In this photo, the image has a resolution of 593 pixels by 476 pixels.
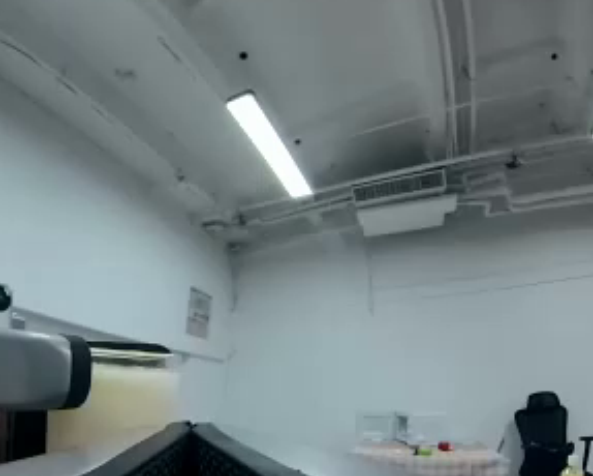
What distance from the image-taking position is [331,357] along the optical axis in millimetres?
3244

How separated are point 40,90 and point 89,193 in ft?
3.00

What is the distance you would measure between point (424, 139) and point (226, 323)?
2.92 m

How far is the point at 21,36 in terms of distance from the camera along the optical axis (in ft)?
4.33

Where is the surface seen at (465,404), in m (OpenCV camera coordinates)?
(1.641, 1.445, 2.654)

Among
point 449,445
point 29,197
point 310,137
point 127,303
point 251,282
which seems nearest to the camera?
point 29,197

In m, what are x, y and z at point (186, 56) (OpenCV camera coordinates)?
(-0.653, -1.228, 1.854)

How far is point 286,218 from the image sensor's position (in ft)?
11.31

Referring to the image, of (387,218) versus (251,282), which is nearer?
(387,218)

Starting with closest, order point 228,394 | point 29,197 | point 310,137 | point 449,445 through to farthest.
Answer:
point 29,197 → point 449,445 → point 310,137 → point 228,394

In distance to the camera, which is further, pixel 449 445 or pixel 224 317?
pixel 224 317

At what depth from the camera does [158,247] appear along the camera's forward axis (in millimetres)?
2779

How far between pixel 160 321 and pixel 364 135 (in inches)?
100.56

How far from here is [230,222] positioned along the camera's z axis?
344.3cm

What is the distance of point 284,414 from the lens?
3099 millimetres

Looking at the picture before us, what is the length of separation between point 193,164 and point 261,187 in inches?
31.71

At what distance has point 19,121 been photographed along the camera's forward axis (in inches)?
62.87

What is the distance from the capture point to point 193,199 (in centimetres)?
313.8

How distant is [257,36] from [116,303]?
7.538ft

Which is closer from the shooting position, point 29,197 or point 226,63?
point 29,197

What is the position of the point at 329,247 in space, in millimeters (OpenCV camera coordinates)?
(389, 107, 3774)

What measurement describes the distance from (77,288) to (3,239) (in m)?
0.67

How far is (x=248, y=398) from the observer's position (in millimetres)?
3272
